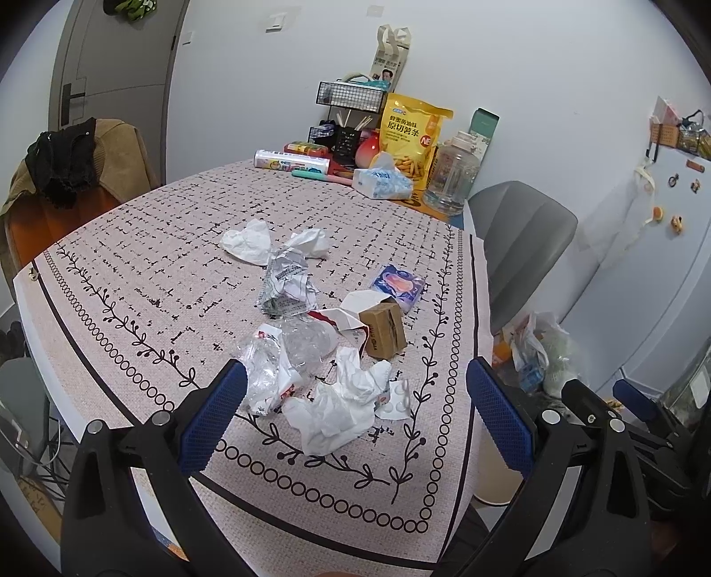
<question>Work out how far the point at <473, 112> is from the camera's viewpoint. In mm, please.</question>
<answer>832 millimeters</answer>
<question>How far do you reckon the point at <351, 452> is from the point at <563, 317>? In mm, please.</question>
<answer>1306 millimeters</answer>
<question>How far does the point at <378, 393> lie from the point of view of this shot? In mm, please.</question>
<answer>183 millimeters</answer>
